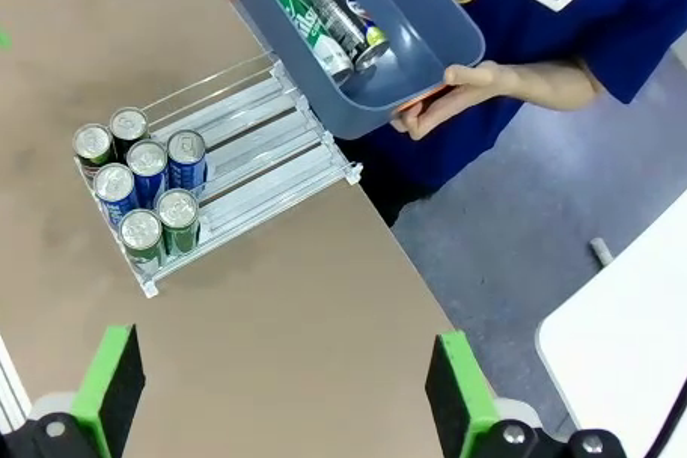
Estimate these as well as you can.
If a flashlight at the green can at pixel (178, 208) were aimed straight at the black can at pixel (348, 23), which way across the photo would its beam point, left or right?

Right.

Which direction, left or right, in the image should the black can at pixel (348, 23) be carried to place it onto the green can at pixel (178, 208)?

Left.

